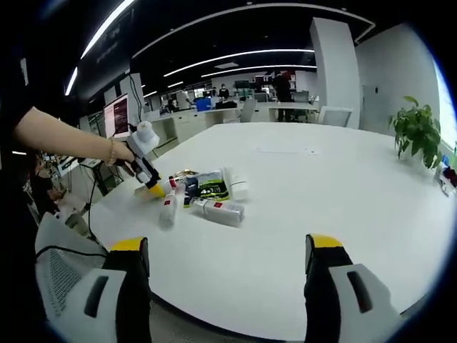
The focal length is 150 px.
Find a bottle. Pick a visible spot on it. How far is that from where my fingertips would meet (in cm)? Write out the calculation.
Where the fingertips would meet: at (238, 233), depth ≈ 12.8 cm
Bottle: at (227, 214), depth ≈ 29.0 cm
Forward = object depth - fingertip depth = 29.0 - 12.8 = 16.2 cm
Right of the fingertips ≈ -0.9 cm
Down from the fingertips ≈ 2.7 cm
Straight-line distance = √(forward² + right² + down²) = √(16.2² + (-0.9)² + 2.7²) = 16.4 cm
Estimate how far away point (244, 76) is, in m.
5.138
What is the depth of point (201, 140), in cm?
88.6
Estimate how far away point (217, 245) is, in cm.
25.4
